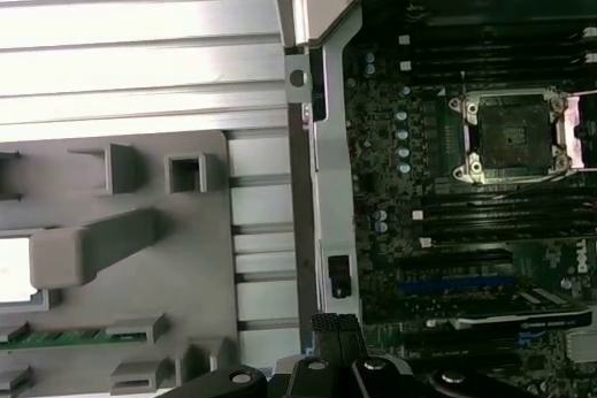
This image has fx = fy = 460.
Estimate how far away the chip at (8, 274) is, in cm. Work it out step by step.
True span ≈ 5.0 cm
Endpoints: (7, 239), (10, 302)
Span in pixels = sqrt((10 - 7)^2 + (302 - 239)^2) = 63 px
Depth = focal length * true span / span in pixels = 460 * 5.0 / 63 = 36.5 cm
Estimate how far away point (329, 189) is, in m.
0.212
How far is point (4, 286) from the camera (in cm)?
35.3
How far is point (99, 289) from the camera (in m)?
0.369
